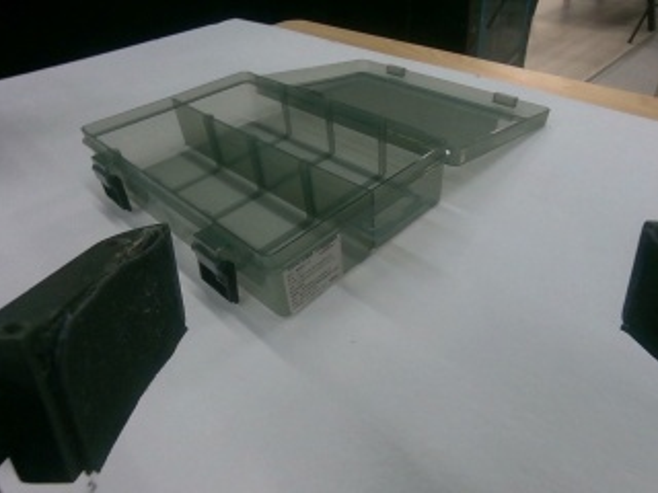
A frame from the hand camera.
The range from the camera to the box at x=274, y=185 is 28.5 cm.
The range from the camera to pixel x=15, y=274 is 25.9 cm.
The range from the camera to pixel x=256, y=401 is 18.3 cm.
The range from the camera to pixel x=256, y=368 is 19.5 cm.
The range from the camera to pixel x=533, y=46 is 249.5 cm.
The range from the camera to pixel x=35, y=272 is 25.9 cm.
